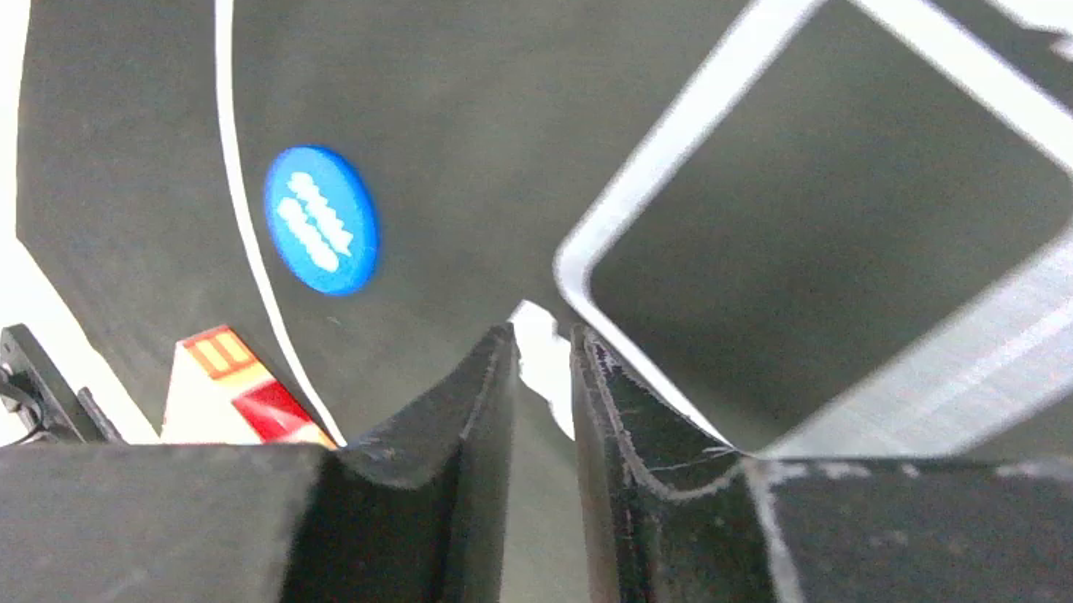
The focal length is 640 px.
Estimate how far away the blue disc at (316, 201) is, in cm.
19.8
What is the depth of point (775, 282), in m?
0.13
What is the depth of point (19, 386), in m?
0.38
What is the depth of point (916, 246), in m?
0.12
